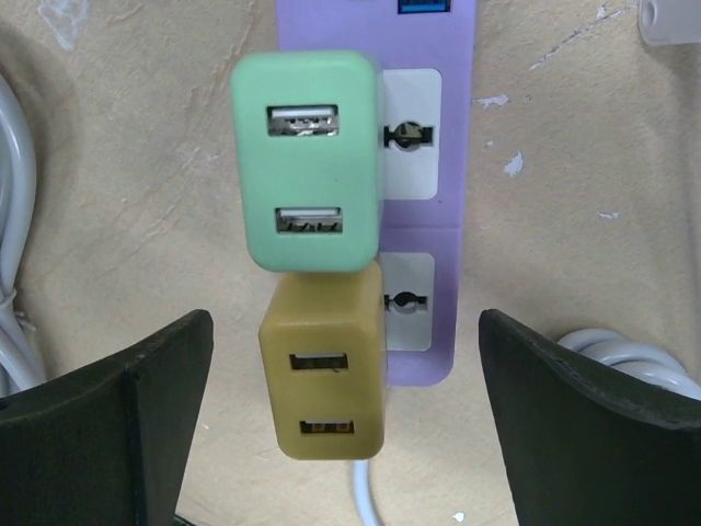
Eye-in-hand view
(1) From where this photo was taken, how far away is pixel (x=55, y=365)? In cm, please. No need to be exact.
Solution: The camera is 21 centimetres from pixel (x=55, y=365).
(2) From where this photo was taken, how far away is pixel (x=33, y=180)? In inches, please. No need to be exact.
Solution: Roughly 6 inches from the viewpoint.
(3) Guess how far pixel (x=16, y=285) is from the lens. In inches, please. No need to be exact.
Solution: I'd say 8 inches.
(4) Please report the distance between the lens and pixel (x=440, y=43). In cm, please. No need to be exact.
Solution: Maybe 11 centimetres.
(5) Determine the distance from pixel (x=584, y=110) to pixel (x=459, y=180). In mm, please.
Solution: Around 55 millimetres.
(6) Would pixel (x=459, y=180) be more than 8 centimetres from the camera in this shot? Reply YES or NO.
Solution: YES
